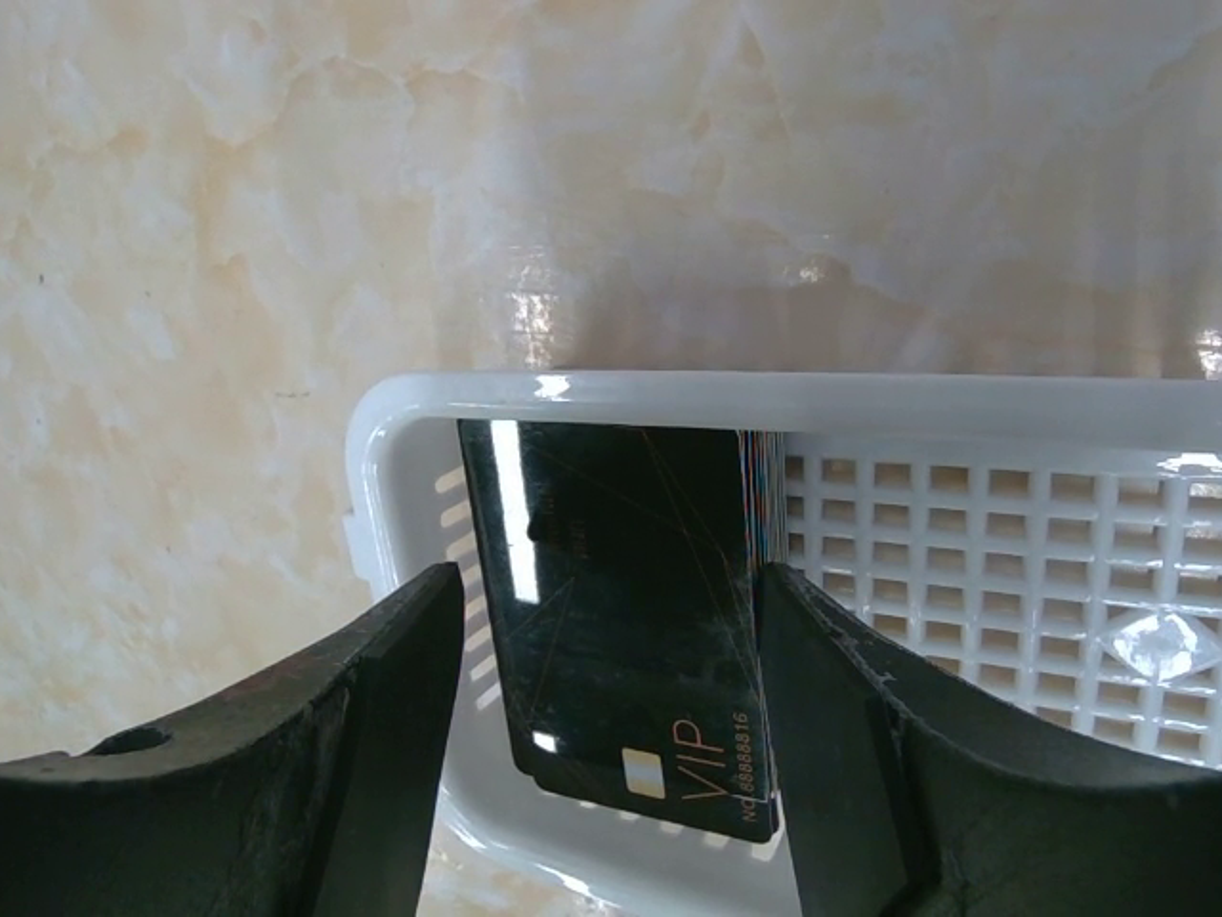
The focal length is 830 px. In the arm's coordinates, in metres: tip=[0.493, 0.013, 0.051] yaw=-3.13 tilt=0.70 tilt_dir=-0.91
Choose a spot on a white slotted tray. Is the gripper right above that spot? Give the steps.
White slotted tray: pixel (1020, 511)
Where the gripper would land: (608, 578)
Offset right in the image ~ 0.064 m
Offset up in the image ~ 0.016 m
Image right, in the arm's axes = (cos(yaw), sin(yaw)) = (cos(-3.13), sin(-3.13)) = (-1.000, -0.012)
Image up, in the arm's axes = (-sin(yaw), cos(yaw)) = (0.012, -1.000)
Move = offset right * image right + offset up * image up = 0.064 * (-1.000, -0.012) + 0.016 * (0.012, -1.000) = (-0.064, -0.017) m
Target = tip + move = (0.493, 0.013) + (-0.064, -0.017) = (0.429, -0.004) m
Distance to move = sqrt((-0.064)**2 + (-0.017)**2) = 0.066 m
Lined up (within 0.02 m)? 0.066 >= 0.02, so no
